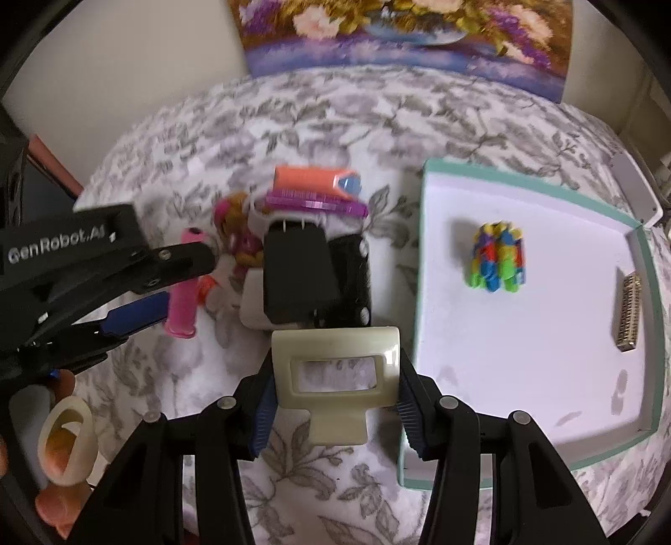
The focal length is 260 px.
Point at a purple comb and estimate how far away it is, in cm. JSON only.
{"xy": [318, 206], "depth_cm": 18.5}
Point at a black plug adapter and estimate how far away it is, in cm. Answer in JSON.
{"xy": [294, 276], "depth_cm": 13.6}
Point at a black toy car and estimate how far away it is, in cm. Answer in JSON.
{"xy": [354, 284], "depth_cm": 15.6}
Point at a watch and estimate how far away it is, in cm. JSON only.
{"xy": [182, 305], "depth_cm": 12.9}
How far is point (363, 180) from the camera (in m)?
0.217
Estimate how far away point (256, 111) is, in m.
0.301
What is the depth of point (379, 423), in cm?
15.0
